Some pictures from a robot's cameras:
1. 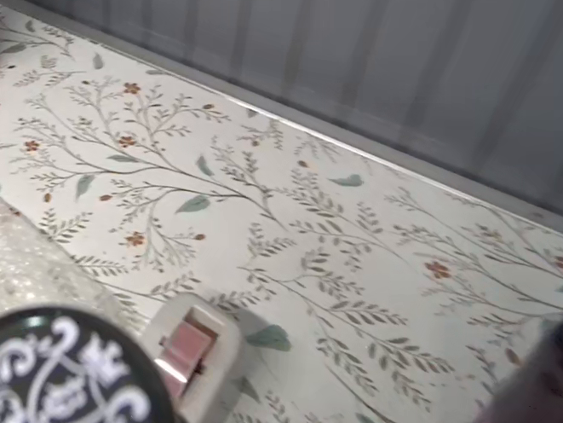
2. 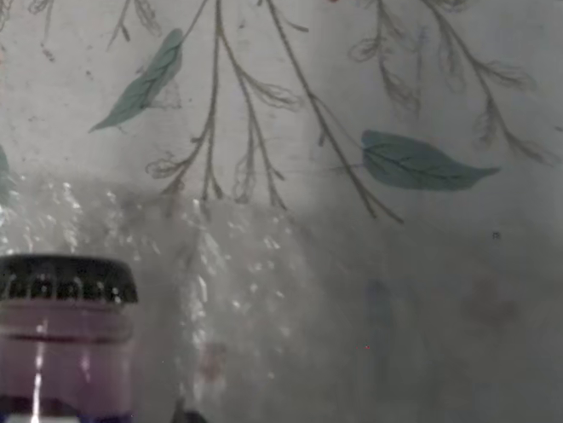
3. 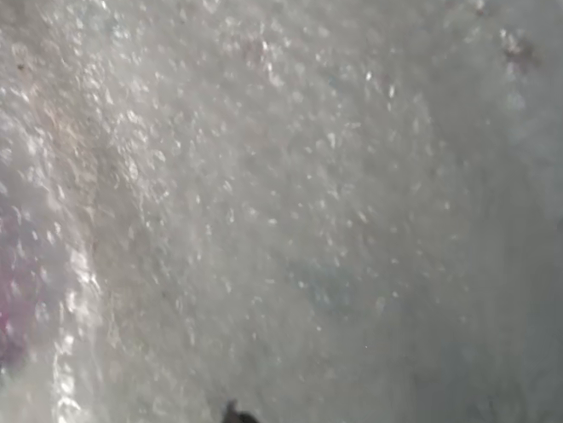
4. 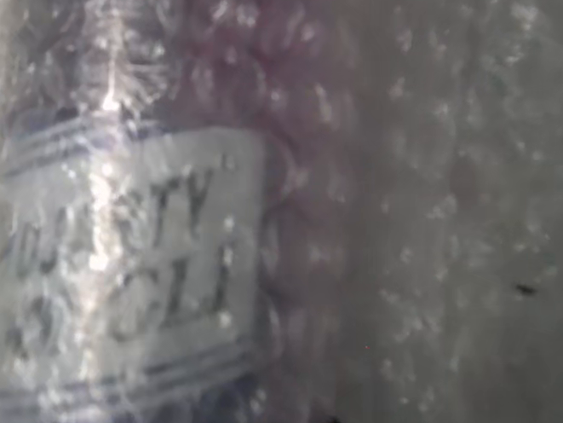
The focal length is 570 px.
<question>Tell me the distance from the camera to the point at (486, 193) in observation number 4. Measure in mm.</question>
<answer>142</answer>
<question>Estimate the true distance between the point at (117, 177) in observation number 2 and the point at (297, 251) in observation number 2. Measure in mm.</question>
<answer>46</answer>
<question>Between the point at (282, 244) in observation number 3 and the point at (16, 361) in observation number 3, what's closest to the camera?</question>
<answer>point at (16, 361) in observation number 3</answer>
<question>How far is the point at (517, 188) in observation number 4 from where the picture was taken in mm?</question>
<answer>143</answer>
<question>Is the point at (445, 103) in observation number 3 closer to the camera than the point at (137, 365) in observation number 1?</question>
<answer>nope</answer>
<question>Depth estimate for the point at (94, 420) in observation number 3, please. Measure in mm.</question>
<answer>210</answer>
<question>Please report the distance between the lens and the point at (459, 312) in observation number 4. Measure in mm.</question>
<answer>140</answer>
